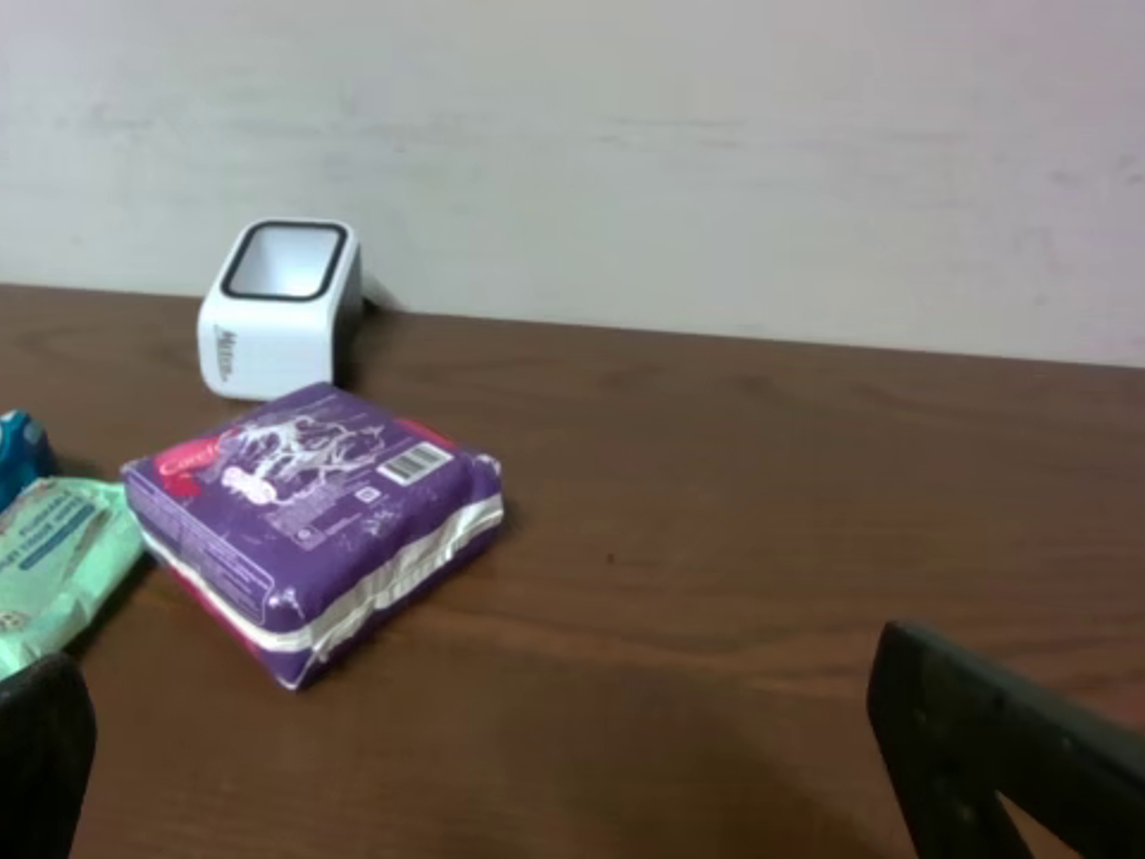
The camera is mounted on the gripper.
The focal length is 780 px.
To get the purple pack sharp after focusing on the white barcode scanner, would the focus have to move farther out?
no
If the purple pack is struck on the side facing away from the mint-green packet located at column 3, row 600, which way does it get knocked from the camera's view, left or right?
left
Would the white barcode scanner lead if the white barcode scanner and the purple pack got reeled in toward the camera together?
no
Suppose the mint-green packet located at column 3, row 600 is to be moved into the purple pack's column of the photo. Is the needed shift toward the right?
yes
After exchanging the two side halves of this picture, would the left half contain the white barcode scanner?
no
